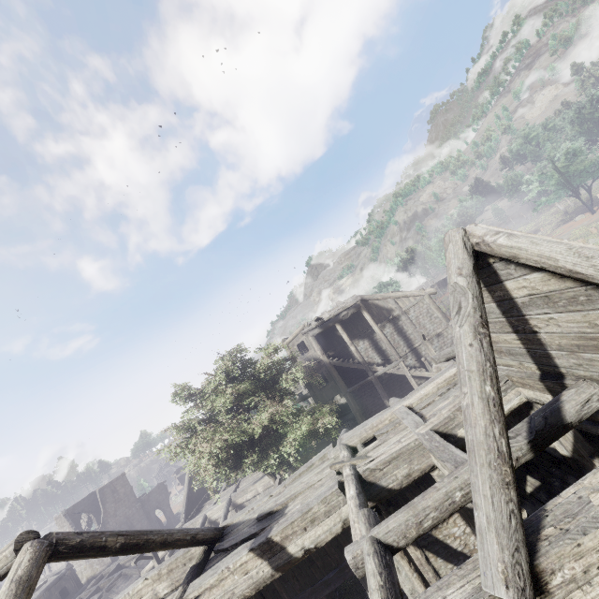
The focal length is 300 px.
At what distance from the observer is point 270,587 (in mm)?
9195

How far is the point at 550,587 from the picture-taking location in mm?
2939

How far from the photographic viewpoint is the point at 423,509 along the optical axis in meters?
4.64

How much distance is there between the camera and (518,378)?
643 cm

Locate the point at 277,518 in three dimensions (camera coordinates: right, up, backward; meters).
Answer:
(-0.57, -5.64, -7.73)

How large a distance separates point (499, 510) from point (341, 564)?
847cm

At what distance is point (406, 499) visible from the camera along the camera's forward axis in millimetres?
9180

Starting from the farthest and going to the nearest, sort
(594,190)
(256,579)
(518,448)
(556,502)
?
(594,190) → (256,579) → (518,448) → (556,502)

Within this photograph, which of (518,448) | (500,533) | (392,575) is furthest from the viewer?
(518,448)

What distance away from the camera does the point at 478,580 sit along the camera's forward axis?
3160mm

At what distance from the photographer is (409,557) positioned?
22.1ft

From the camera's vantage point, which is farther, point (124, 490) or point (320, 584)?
point (124, 490)

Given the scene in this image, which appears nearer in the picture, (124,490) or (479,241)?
(479,241)

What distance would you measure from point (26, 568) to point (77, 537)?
92cm

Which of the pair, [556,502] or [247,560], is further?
[247,560]

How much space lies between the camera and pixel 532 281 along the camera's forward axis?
4566mm

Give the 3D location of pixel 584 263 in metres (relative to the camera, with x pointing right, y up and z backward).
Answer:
(3.30, 0.42, -3.47)

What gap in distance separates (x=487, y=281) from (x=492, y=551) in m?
4.20

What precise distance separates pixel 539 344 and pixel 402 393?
66.0ft

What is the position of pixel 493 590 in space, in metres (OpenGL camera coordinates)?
(1.84, -2.76, -2.84)

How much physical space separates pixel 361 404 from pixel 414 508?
67.0 ft

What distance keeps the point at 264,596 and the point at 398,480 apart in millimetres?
6471

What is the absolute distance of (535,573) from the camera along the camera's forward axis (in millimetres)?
2959
